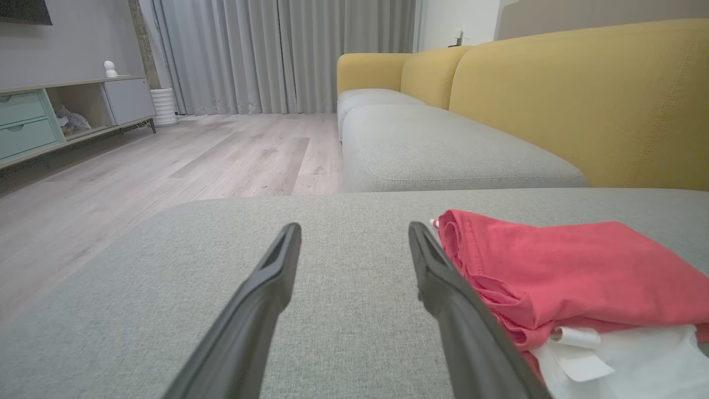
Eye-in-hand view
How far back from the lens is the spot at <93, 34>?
Depth: 2.093 meters.
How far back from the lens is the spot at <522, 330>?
Depth: 0.157 meters.
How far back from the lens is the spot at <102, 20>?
Depth: 2.173 meters.
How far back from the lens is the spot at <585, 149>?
Depth: 0.678 meters.
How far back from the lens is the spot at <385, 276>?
Depth: 0.241 meters.
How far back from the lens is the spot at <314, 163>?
Depth: 1.695 meters.
